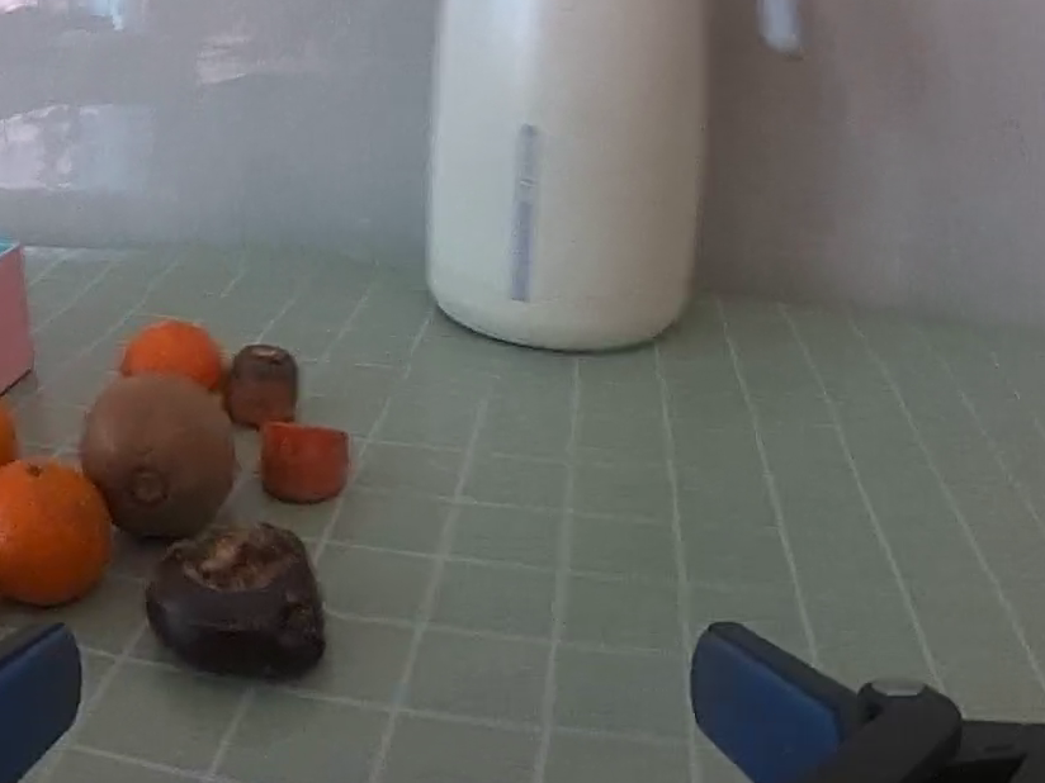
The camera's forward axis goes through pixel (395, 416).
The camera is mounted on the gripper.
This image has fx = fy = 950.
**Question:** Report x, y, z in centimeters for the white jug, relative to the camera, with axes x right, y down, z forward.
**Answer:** (7.4, -14.2, 36.7)

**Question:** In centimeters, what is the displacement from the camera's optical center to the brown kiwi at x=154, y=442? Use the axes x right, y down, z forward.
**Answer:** (-6.7, 0.9, 26.5)

